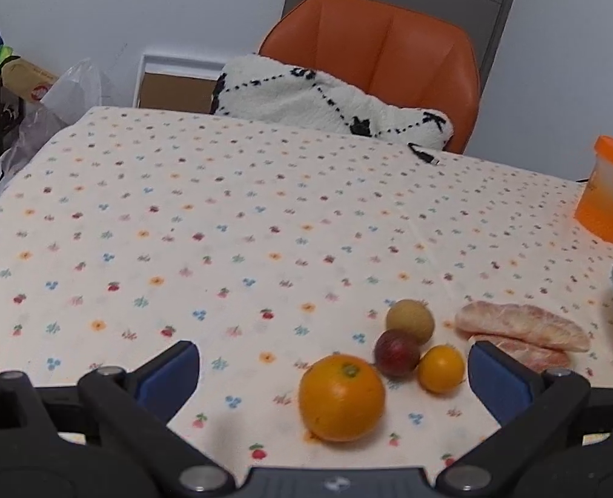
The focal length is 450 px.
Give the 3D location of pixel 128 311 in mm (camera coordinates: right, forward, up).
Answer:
(-94, 222, -33)

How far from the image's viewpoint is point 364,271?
0.30 metres

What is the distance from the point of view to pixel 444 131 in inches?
31.95

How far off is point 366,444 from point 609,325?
24.4cm

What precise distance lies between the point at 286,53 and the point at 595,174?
2.106 feet

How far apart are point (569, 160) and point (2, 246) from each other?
1420mm

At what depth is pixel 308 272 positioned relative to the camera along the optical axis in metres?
0.28

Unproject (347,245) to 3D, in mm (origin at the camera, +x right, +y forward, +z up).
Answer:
(29, 318, 2)

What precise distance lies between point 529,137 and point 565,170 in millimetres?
232

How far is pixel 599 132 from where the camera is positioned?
42.42 inches

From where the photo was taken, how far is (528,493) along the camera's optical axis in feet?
0.17

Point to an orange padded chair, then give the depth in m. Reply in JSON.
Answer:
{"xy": [383, 47], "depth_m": 0.893}

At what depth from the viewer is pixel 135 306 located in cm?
22.6

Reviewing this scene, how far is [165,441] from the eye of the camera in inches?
2.79

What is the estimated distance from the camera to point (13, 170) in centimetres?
131.6

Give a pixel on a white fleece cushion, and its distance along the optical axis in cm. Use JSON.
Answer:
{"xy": [315, 102], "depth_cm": 80.8}

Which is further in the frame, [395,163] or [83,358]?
[395,163]

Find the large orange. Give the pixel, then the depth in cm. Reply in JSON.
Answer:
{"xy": [341, 398], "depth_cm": 17.4}

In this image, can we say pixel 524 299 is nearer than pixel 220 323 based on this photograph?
No

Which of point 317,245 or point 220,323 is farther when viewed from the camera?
point 317,245
